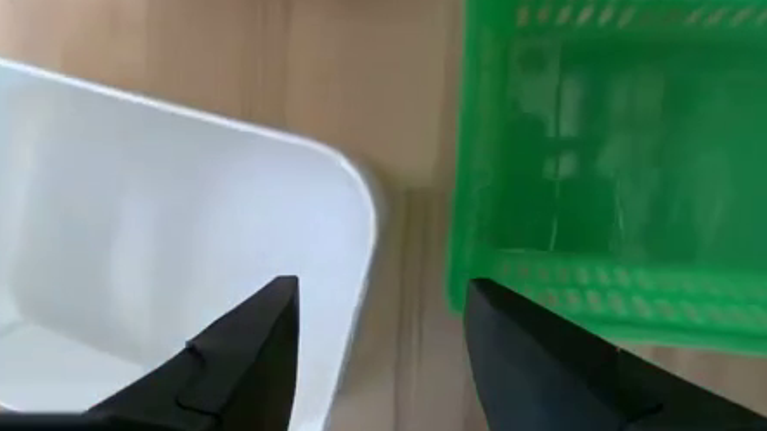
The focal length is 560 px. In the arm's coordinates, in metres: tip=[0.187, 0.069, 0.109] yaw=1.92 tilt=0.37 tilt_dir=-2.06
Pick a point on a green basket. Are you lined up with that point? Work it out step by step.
Green basket: pixel (674, 199)
Where the gripper would land: (444, 228)
Gap right in the image ≈ 0.087 m
Gap up in the image ≈ 0.013 m
Image right, in the arm's axes = (cos(yaw), sin(yaw)) = (cos(1.92), sin(1.92)) = (-0.342, 0.940)
Image up, in the arm's axes = (-sin(yaw), cos(yaw)) = (-0.940, -0.342)
Move = gap right * image right + gap up * image up = 0.087 * (-0.342, 0.940) + 0.013 * (-0.940, -0.342) = (-0.042, 0.077) m
Goal = tip + move = (0.187, 0.069) + (-0.042, 0.077) = (0.145, 0.146) m
Length of the move = sqrt((-0.042)^2 + 0.077^2) = 0.088 m
Lined up (within 0.02 m)? 0.088 >= 0.02, so no
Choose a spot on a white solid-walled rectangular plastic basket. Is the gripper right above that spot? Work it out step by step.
White solid-walled rectangular plastic basket: pixel (120, 208)
Where the gripper would land: (444, 228)
Gap right in the image ≈ -0.154 m
Gap up in the image ≈ 0.006 m
Image right, in the arm's axes = (cos(yaw), sin(yaw)) = (cos(1.92), sin(1.92)) = (-0.342, 0.940)
Image up, in the arm's axes = (-sin(yaw), cos(yaw)) = (-0.940, -0.342)
Move = gap right * image right + gap up * image up = -0.154 * (-0.342, 0.940) + 0.006 * (-0.940, -0.342) = (0.047, -0.147) m
Goal = tip + move = (0.187, 0.069) + (0.047, -0.147) = (0.234, -0.078) m
Length of the move = sqrt(0.047^2 + (-0.147)^2) = 0.154 m
Lined up (within 0.02 m)? 0.154 >= 0.02, so no
